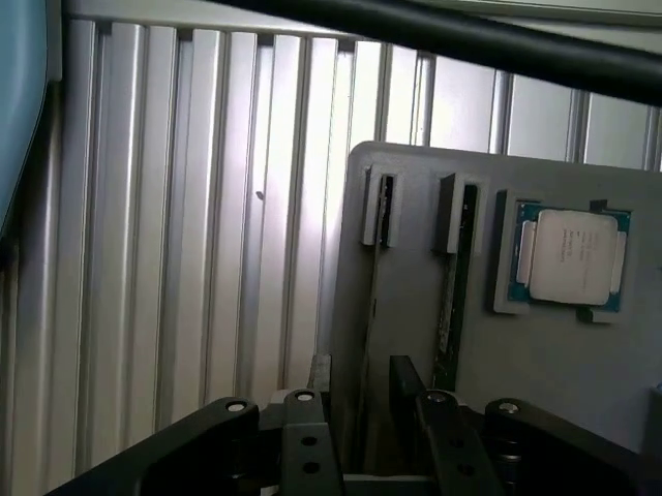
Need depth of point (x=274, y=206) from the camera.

About 20.8 cm from the camera.

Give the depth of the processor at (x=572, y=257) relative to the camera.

Close to 18.5 cm.

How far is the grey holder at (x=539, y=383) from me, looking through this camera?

Roughly 20.1 cm from the viewpoint.

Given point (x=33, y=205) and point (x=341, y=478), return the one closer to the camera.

Point (x=341, y=478) is closer.

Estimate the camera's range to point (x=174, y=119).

It's about 20.7 cm away.

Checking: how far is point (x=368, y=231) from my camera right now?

17.9 cm from the camera.

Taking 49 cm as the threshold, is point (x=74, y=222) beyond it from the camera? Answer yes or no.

no

